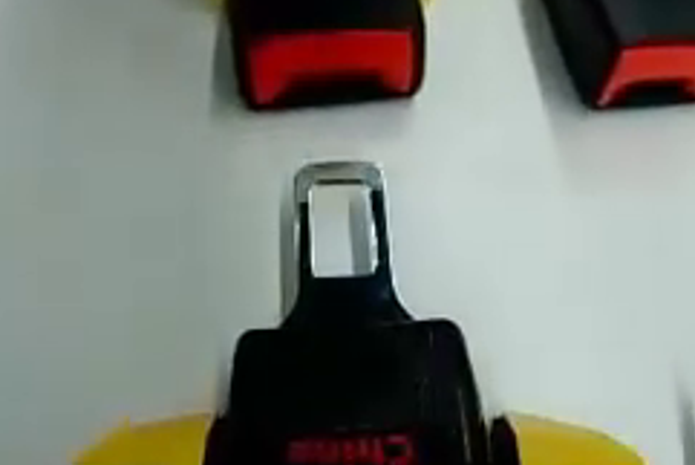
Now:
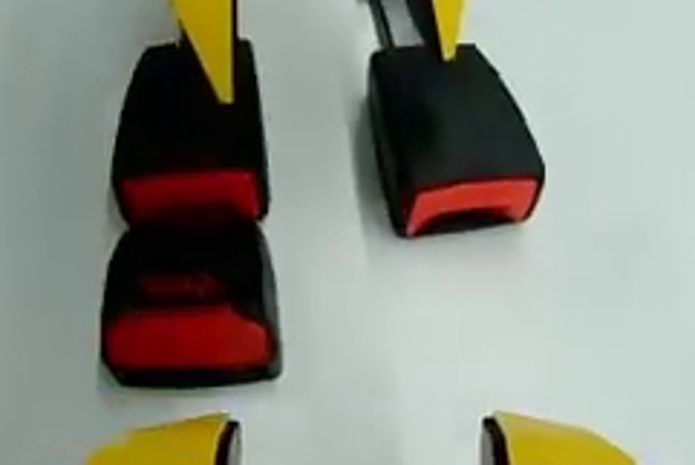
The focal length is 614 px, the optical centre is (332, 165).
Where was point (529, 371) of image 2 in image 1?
out of view
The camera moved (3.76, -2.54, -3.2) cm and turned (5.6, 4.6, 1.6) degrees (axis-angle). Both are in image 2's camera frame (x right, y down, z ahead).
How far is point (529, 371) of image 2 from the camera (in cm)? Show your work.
In image 1: out of view, so can't triangulate
Depth by eye ≈ 18.1 cm
